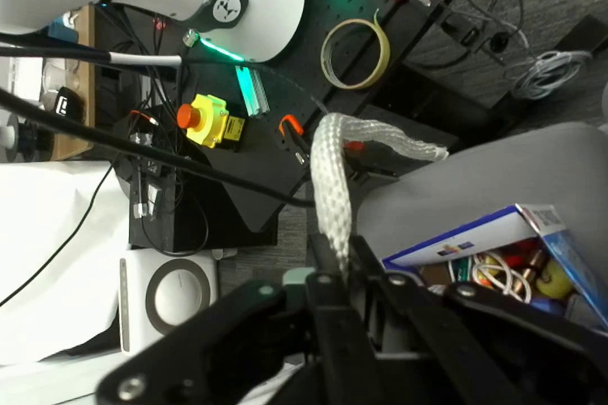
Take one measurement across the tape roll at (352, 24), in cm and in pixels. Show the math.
Real size ≈ 9.4 cm
Edge pixels: (321, 65), (388, 42)
Apparent size = √((388 - 321)² + (65 - 42)²) = 71 px
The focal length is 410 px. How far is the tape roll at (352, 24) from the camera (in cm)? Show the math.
Distance from the camera = focal length × real size / apparent size = 410 × 9.4 / 71 = 54.3 cm
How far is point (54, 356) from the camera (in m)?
1.707
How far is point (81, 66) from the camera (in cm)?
153.9
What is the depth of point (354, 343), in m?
0.091
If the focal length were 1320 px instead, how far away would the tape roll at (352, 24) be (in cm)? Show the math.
Distance from the camera = focal length × real size / apparent size = 1320 × 9.4 / 71 = 174.8 cm
